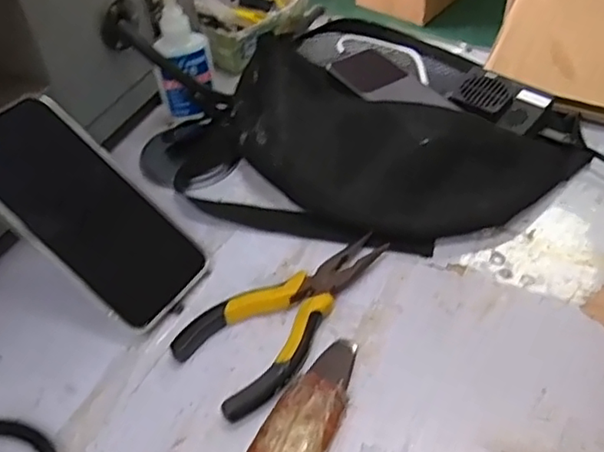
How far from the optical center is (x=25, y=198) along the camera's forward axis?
0.390 meters

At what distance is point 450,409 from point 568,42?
39.3 centimetres

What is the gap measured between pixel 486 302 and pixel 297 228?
146 mm

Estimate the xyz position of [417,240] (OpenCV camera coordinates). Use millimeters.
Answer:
(83, 11, 430)

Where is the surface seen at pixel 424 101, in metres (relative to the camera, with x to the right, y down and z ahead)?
(0.094, -0.096, 0.461)

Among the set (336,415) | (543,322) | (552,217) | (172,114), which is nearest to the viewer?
(336,415)

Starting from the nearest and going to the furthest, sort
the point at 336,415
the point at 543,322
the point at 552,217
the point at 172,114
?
1. the point at 336,415
2. the point at 543,322
3. the point at 552,217
4. the point at 172,114

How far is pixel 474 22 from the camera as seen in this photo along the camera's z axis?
1.995 meters

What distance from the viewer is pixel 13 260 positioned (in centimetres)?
43.3

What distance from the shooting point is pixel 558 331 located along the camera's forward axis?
382mm

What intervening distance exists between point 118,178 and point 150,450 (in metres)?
0.179

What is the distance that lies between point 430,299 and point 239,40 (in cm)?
30.4

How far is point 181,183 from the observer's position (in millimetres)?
484

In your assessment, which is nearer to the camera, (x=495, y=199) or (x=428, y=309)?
(x=428, y=309)

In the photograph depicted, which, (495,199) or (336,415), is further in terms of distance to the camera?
(495,199)

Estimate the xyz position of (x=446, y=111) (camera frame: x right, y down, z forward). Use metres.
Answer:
(0.109, -0.087, 0.450)

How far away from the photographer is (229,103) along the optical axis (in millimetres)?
520

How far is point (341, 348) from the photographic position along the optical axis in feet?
1.214

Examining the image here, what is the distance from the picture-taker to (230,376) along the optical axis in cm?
37.5

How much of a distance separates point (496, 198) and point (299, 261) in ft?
0.515

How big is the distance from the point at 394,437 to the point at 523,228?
19.3cm

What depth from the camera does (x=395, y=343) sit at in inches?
15.02

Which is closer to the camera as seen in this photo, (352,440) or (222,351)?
(352,440)
